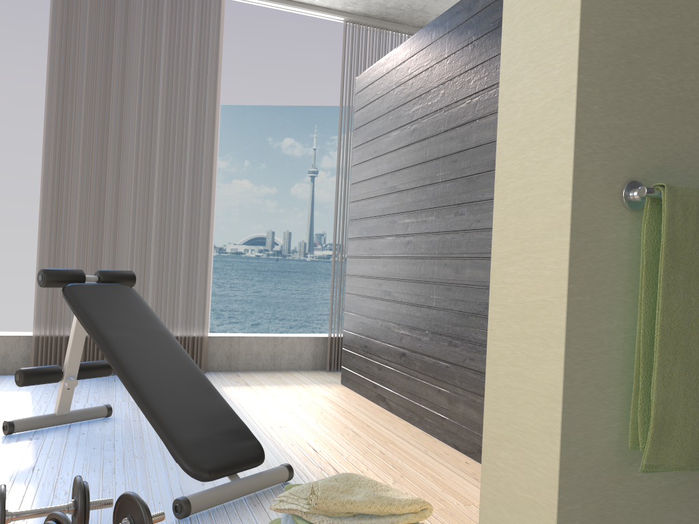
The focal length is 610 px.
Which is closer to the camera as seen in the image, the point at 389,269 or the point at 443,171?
the point at 443,171

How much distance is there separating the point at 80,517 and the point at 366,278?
2440 millimetres

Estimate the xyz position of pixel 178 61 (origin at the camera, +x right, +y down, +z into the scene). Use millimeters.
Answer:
(-1208, -1420, 4275)

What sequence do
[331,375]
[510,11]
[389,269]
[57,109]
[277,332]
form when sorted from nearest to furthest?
[510,11], [389,269], [57,109], [331,375], [277,332]

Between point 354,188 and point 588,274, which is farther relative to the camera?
point 354,188

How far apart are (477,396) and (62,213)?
2941 mm

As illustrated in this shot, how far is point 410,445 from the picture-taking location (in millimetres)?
2828

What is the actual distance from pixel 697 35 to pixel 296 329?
1325 inches

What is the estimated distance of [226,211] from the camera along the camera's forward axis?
3492cm

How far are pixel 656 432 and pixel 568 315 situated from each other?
21 centimetres

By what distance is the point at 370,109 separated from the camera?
3.95 m

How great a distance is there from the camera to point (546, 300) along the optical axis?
94cm

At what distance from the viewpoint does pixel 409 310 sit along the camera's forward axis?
3.30 metres

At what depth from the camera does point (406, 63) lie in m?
3.48

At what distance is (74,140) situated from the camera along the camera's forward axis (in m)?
4.00

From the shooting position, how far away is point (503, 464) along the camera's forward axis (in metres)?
1.02

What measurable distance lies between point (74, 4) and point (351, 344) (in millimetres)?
2914

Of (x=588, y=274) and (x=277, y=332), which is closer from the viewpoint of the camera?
(x=588, y=274)

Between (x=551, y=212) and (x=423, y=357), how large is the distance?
2.26 m

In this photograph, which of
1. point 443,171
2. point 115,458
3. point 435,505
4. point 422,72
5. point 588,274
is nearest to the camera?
point 588,274

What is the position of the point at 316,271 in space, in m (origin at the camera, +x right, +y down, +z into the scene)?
(-1.86, 0.56, 34.04)

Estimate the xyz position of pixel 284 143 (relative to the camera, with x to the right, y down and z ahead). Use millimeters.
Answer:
(-3670, -6737, 34437)

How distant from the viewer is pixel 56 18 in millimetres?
3961
